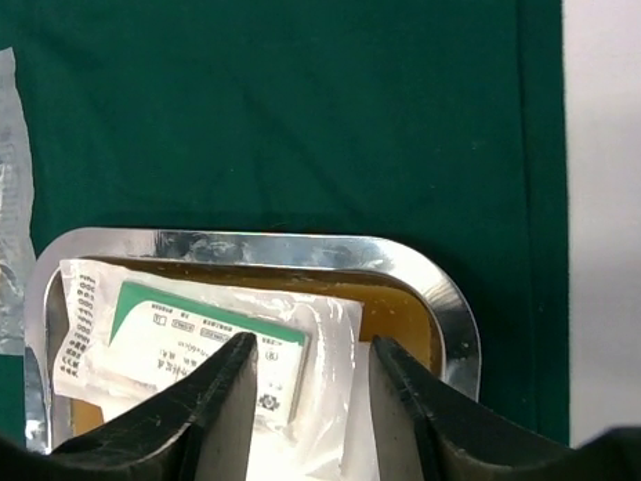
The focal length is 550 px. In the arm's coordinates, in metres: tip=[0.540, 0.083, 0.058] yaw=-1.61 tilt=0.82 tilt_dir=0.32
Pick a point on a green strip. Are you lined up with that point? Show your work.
Green strip: pixel (133, 292)
Spot straight below the gripper: (340, 315)
Error right in the picture ~ -0.083 m
Error up in the picture ~ 0.003 m
Picture right, in the arm's axes = (cos(yaw), sin(yaw)) = (cos(-1.61), sin(-1.61)) = (-0.039, -0.999)
Picture up, in the arm's axes = (-sin(yaw), cos(yaw)) = (0.999, -0.039)
Move = error right * picture right + error up * picture up = -0.083 * (-0.039, -0.999) + 0.003 * (0.999, -0.039) = (0.006, 0.083) m
Target = tip + move = (0.540, 0.083) + (0.006, 0.083) = (0.546, 0.166) m
Distance to move = sqrt(0.006**2 + 0.083**2) = 0.083 m
Lined up (within 0.02 m)? 0.083 >= 0.02, so no
